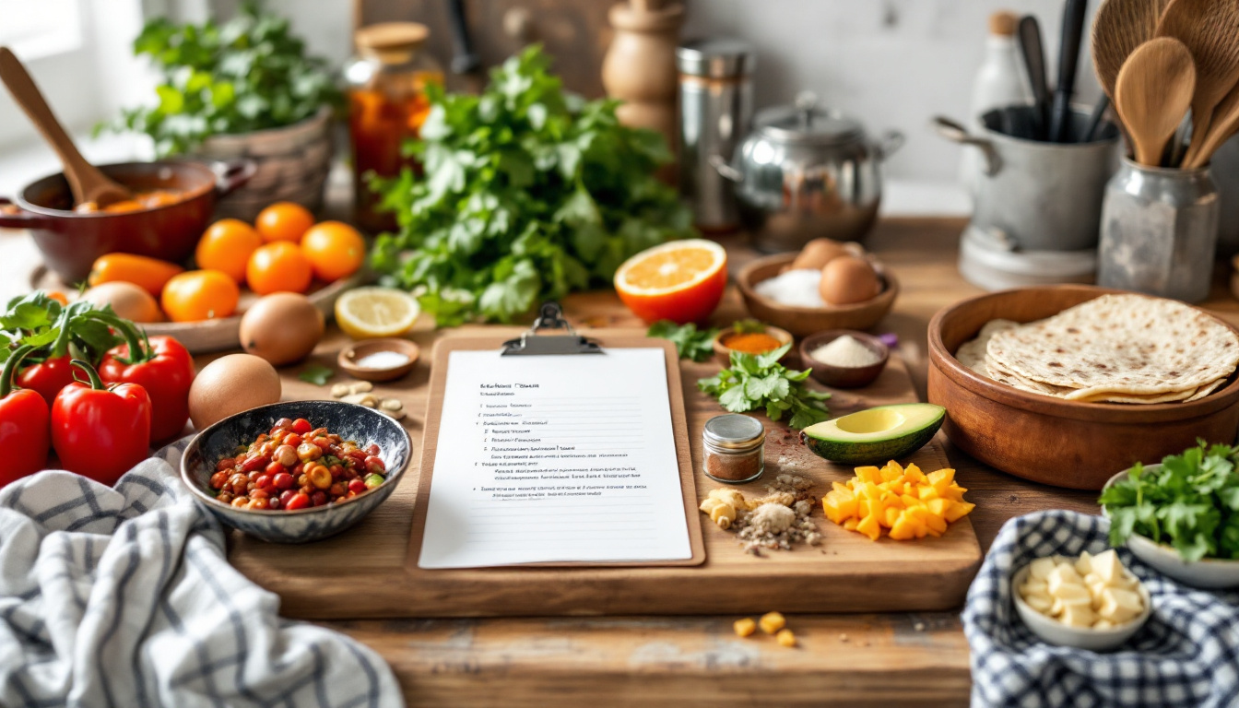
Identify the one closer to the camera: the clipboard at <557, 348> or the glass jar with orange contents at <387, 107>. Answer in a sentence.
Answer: Comparing the clipboard at <557, 348> with the glass jar with orange contents at <387, 107>, the nearer to the camera is the clipboard.
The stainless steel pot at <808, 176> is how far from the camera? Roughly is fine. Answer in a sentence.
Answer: The stainless steel pot at <808, 176> is at a depth of 1.5 meters.
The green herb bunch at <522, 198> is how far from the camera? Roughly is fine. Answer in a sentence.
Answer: The distance between the lens and the green herb bunch at <522, 198> is 1.5 meters.
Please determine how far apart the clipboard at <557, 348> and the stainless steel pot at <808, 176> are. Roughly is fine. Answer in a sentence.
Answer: The clipboard at <557, 348> and the stainless steel pot at <808, 176> are 0.3 meters apart.
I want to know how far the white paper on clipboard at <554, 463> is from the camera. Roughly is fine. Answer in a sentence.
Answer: The white paper on clipboard at <554, 463> sits 1.2 meters from the camera.
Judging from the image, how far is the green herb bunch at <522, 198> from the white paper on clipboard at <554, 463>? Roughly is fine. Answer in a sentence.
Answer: From the green herb bunch at <522, 198> to the white paper on clipboard at <554, 463> it is 0.3 meters.
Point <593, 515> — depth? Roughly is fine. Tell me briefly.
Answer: The distance from the camera to point <593, 515> is 1.2 meters.
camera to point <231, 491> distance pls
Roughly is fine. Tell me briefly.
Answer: The camera depth at point <231, 491> is 1.2 meters.
